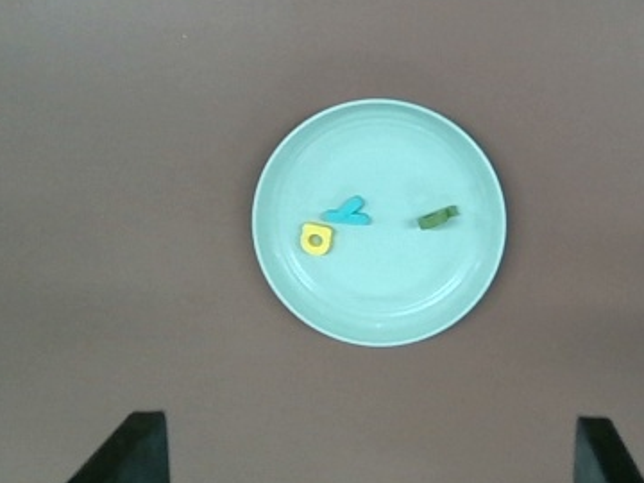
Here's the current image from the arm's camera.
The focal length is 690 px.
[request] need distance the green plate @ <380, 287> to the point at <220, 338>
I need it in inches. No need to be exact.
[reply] 6 in
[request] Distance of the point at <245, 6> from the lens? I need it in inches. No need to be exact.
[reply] 21 in
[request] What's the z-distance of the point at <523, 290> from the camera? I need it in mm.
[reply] 563 mm
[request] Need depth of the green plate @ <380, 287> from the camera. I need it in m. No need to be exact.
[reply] 0.58 m
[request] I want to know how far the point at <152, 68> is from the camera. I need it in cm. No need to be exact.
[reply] 56 cm
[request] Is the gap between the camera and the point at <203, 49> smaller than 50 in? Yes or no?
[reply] yes
